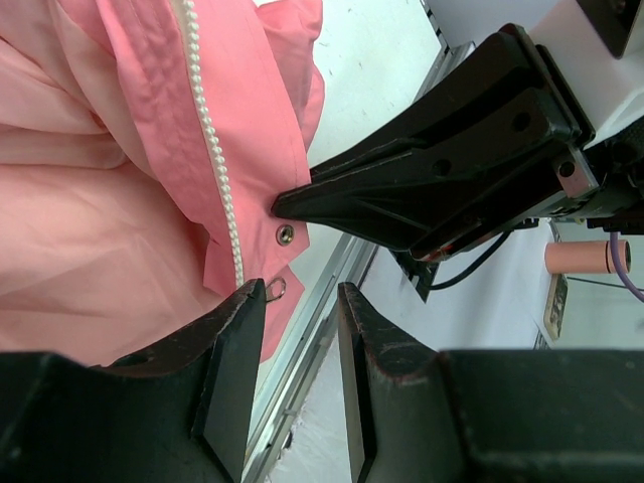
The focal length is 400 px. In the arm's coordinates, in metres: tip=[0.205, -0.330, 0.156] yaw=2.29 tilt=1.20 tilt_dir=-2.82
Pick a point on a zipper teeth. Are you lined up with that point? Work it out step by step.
Zipper teeth: at (217, 161)
Spot straight below the gripper: (195, 293)
Gap right in the picture ≈ -0.027 m (measured parallel to the ground, though from here the point appears right of the landing spot)
Gap up in the picture ≈ 0.048 m
Picture right, in the arm's axes = (cos(yaw), sin(yaw)) = (cos(2.29), sin(2.29)) = (-0.659, 0.752)
Picture up, in the arm's axes = (-sin(yaw), cos(yaw)) = (-0.752, -0.659)
Move = gap right × picture right + gap up × picture up = -0.027 × (-0.659, 0.752) + 0.048 × (-0.752, -0.659) = (-0.018, -0.052) m
Goal = tip + move = (0.205, -0.330) + (-0.018, -0.052) = (0.187, -0.382) m
Length of the move = √((-0.018)² + (-0.052)²) = 0.055 m
Lined up (within 0.02 m)? 0.055 ≥ 0.02, so no
